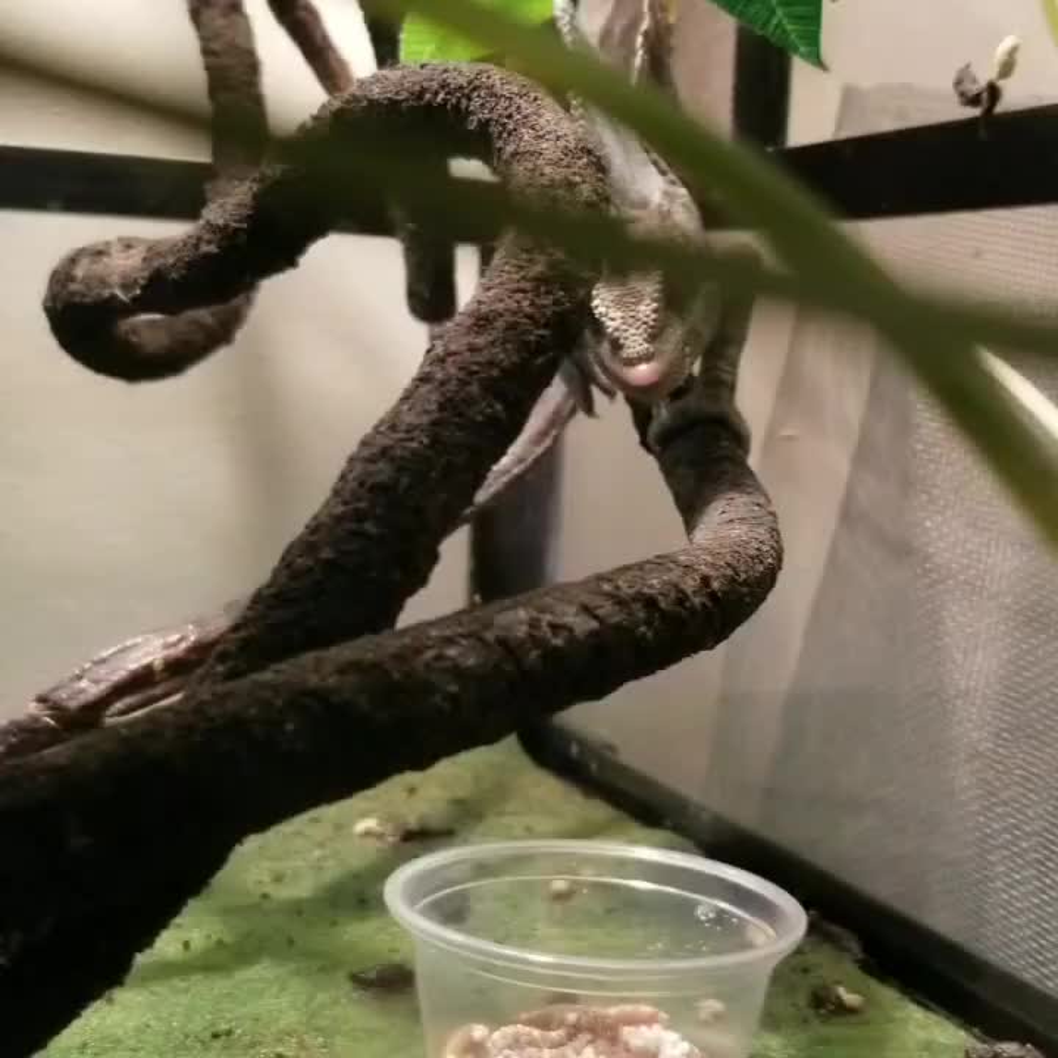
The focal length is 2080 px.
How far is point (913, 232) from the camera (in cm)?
36.2
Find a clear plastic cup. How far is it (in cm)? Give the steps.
Pixel: (591, 949)
Edge pixels: (415, 941), (785, 955)
Span in the image = √((785 - 415)² + (955 - 941)²) = 370 px
Real span ≈ 6.2 cm
Distance from the camera = focal length · real span / span in the image = 2080 · 6.2 / 370 = 34.9 cm
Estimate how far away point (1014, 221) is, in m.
0.341
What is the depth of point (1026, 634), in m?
0.353
